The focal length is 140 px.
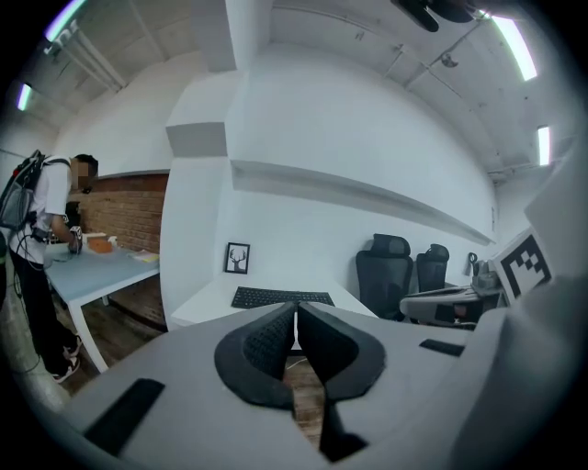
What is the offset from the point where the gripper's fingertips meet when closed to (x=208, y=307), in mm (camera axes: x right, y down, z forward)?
(-336, 224, 323)

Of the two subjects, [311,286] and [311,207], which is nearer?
[311,286]

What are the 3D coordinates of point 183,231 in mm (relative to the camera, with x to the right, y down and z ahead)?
(-667, -15, 692)

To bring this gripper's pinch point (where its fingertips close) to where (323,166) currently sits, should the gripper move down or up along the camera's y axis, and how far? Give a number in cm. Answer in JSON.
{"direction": "up", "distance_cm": 48.9}

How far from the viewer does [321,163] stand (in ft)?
2.71

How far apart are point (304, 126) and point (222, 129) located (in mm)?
527

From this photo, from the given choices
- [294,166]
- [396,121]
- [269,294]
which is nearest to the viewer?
[269,294]

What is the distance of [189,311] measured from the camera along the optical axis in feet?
1.24

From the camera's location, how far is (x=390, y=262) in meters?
0.94

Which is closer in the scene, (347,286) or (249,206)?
(249,206)

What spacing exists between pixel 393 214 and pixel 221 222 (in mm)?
1373

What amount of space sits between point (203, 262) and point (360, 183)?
3.734 ft

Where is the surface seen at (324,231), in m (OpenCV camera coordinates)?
(0.213, -0.018, 1.004)

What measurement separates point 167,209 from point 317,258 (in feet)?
3.49

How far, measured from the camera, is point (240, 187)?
0.92 m

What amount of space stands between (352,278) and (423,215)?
1061 mm

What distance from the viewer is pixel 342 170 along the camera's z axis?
84.6cm

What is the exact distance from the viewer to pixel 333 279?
1019mm

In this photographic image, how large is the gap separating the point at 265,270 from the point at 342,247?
0.59 m

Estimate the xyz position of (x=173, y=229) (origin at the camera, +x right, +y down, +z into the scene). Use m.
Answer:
(-0.746, -0.026, 0.683)

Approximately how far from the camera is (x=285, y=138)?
78.7cm

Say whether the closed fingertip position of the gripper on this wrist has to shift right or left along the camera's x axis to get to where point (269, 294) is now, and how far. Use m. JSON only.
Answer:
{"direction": "left", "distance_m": 0.127}

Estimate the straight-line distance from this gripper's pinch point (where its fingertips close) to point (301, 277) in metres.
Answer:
0.91

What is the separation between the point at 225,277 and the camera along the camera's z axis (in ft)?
2.49

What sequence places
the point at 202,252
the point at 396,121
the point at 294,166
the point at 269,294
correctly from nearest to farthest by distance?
the point at 269,294 → the point at 202,252 → the point at 294,166 → the point at 396,121

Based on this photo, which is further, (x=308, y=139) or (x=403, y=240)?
(x=403, y=240)

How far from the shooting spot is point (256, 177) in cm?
92.8
